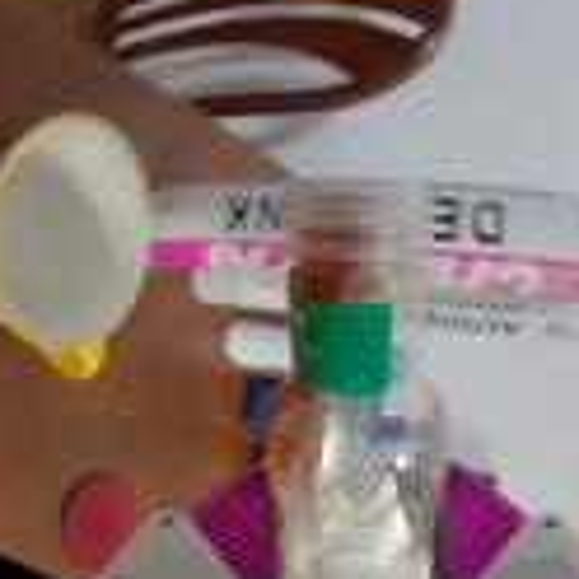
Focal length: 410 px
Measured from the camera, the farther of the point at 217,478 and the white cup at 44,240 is the point at 217,478.
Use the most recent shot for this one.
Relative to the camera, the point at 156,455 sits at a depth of 337 mm.
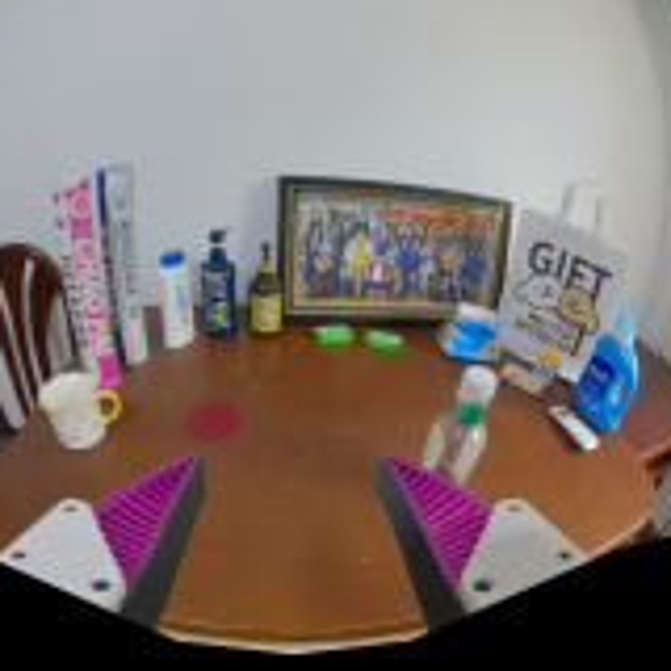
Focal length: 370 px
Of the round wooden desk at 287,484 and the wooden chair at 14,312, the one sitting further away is the wooden chair.
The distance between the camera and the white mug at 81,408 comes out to 414 mm.
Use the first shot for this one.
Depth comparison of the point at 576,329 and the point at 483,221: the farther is the point at 576,329.
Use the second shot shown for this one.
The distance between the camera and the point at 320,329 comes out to 809 mm.
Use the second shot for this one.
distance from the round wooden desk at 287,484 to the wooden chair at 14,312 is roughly 849 mm
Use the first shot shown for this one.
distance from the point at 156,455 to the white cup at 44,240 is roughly 250 mm
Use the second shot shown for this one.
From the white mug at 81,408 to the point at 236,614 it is 342 mm.
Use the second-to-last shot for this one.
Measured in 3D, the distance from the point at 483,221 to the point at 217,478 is 401 mm.
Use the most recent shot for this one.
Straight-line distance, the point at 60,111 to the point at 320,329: 876 mm.
